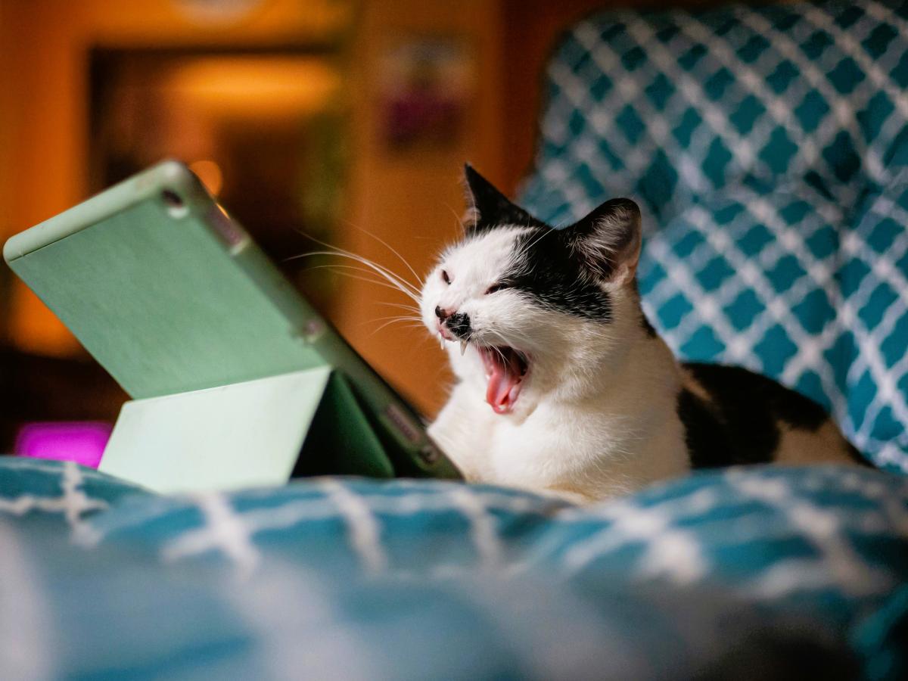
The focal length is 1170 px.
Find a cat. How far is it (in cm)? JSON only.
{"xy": [586, 364], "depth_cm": 61.0}
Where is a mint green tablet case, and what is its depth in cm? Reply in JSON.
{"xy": [210, 346], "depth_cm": 53.4}
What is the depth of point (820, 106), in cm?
86.3
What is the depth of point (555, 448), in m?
0.602
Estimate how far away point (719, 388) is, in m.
0.730
